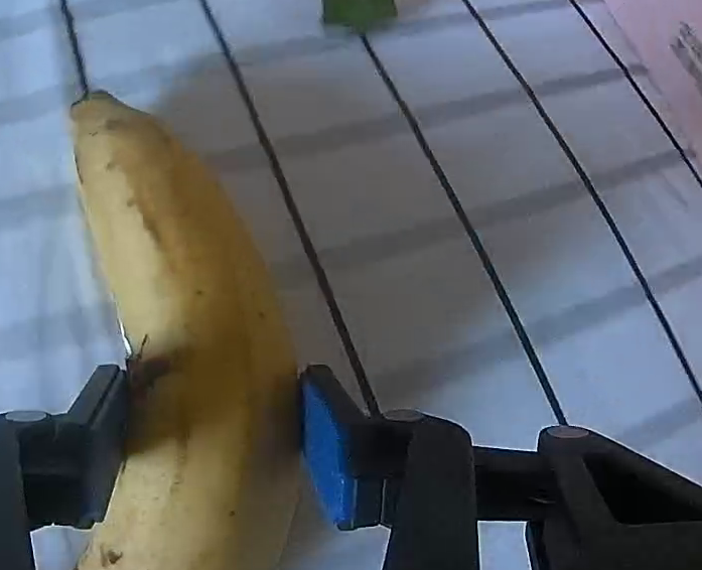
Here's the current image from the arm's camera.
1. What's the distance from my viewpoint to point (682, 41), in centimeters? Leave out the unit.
24.1
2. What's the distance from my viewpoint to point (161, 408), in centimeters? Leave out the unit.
12.6
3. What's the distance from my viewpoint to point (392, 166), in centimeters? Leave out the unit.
22.4
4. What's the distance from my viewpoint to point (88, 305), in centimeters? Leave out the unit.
18.7
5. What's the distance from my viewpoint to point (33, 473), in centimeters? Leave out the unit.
8.9
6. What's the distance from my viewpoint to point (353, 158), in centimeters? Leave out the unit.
22.3
